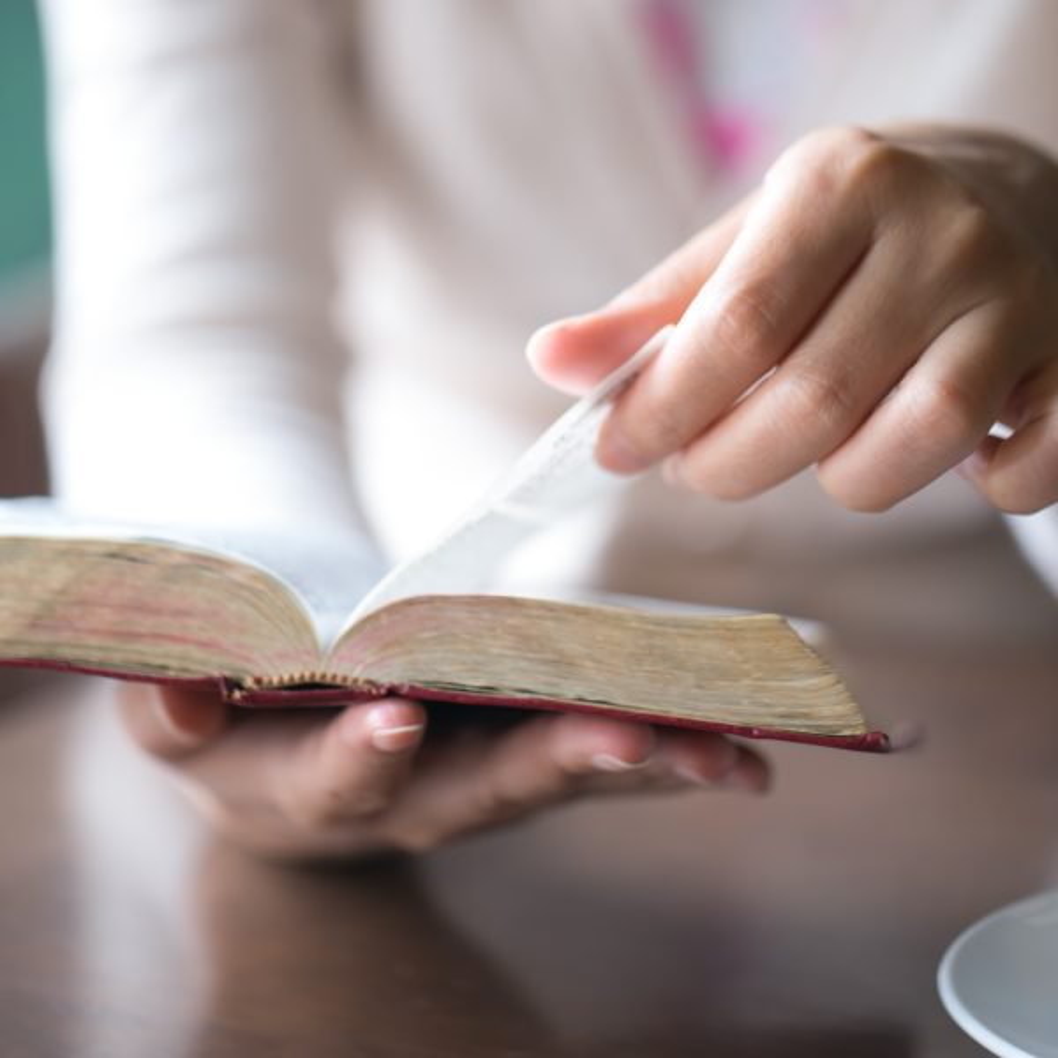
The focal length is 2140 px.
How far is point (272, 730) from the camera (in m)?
0.553
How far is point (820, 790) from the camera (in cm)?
66.7
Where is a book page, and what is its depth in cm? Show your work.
Location: (517, 499)
Edges: (344, 630), (669, 334)
Apparent size = √((669 − 344)² + (630 − 334)²) = 440 px
Actual size ≈ 10.5 cm
Depth = focal length × actual size ÷ apparent size = 2140 × 10.5 ÷ 440 = 51.1 cm
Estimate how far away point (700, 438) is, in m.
0.521
